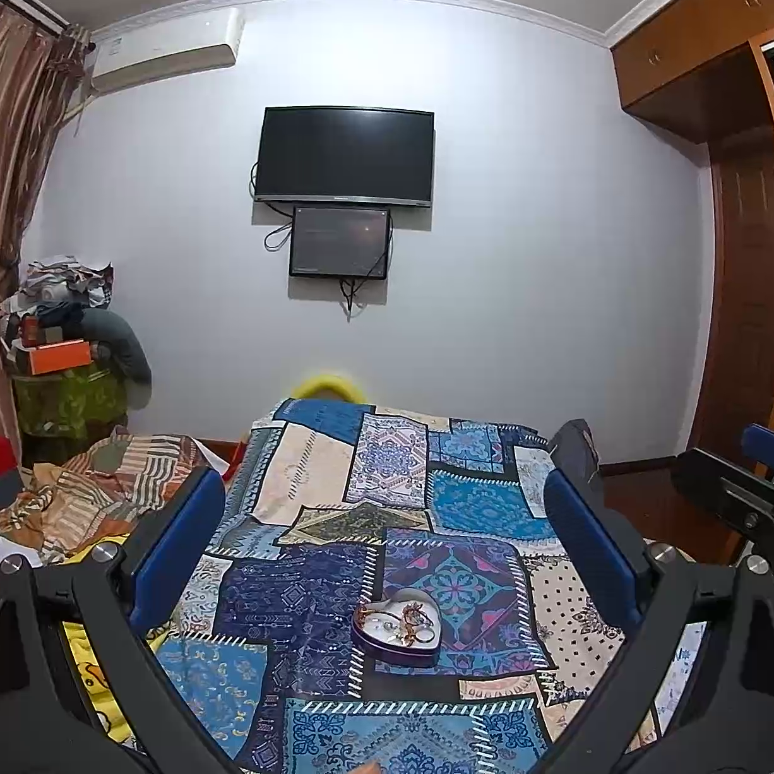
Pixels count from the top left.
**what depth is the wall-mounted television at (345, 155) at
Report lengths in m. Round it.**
1.42 m

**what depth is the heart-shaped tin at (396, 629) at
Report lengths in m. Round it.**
0.34 m

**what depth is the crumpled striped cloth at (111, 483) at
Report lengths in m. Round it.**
0.84 m

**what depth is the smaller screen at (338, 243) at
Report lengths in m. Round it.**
1.49 m

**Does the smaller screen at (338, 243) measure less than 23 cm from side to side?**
No

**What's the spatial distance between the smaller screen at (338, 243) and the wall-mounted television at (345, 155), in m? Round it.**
0.38 m

